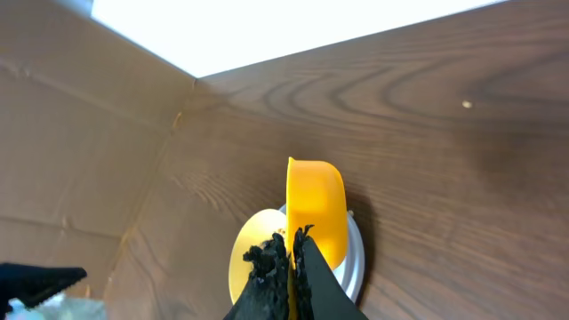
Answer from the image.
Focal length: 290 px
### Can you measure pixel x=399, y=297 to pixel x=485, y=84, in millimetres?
It comes to 226mm.

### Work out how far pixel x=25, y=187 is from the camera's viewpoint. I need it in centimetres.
Looks like 80.1cm.

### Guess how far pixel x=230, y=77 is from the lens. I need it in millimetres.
About 793mm from the camera.

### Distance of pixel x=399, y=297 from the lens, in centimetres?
Roughly 27.4cm.

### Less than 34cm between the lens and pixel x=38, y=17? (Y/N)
N

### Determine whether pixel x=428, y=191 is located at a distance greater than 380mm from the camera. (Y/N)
N

